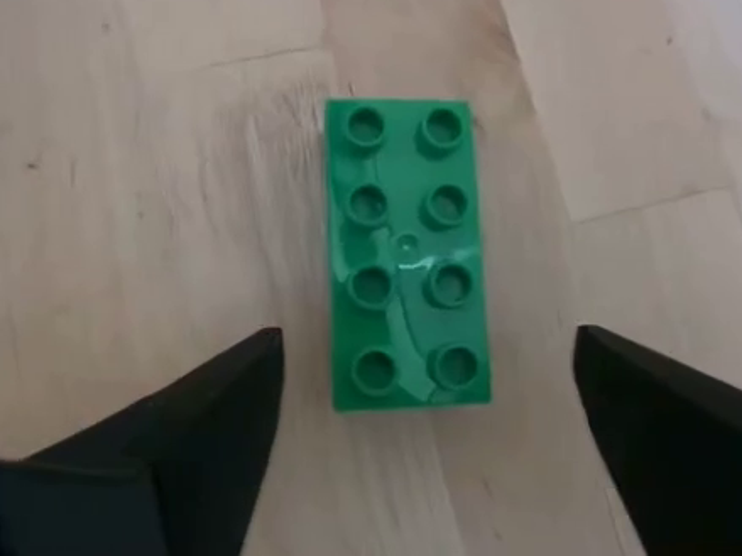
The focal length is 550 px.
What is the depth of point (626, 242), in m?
0.124
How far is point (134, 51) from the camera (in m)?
0.119
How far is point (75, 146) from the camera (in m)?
0.115
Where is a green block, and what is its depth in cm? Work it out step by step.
Pixel: (403, 203)
Opposite edges: (396, 101), (412, 406)
Apparent span = sqrt((412 - 396)^2 + (406 - 101)^2) = 305 px
True span: about 5.6 cm
Distance = focal length * true span / apparent span = 550 * 5.6 / 305 = 10.1 cm
